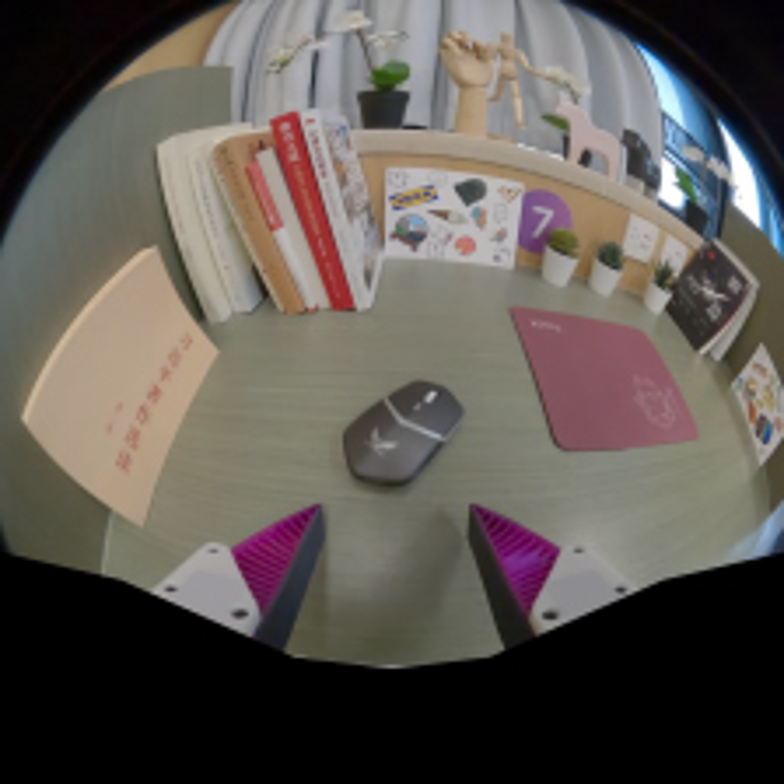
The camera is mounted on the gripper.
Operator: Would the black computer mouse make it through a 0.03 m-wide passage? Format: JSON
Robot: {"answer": false}
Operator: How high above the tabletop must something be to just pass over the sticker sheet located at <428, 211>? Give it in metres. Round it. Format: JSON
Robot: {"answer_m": 0.14}
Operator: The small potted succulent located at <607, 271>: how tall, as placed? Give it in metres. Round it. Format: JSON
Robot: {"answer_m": 0.09}
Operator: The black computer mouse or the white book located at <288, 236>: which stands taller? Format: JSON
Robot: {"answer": "white book"}
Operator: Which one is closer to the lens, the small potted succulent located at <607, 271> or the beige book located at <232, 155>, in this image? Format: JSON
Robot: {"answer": "beige book"}
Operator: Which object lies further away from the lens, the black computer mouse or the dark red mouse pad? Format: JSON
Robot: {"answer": "dark red mouse pad"}
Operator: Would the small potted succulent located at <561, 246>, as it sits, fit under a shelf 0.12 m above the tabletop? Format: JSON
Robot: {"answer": true}
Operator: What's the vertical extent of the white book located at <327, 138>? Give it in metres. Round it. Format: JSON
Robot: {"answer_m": 0.21}
